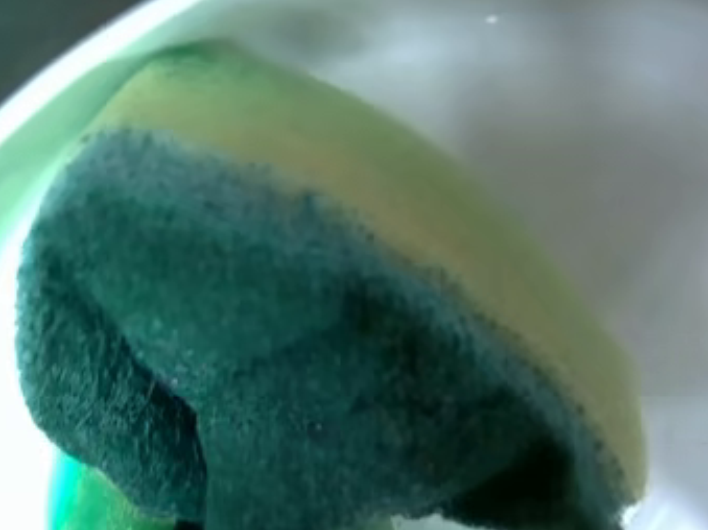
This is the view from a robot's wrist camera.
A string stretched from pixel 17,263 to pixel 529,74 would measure 2.9 inches.
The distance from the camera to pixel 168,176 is 2.9 inches.
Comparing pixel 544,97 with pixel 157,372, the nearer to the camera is pixel 157,372.
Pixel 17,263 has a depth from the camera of 3.4 inches.
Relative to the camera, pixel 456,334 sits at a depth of 3.1 inches.
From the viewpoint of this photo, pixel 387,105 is 3.7 inches away.
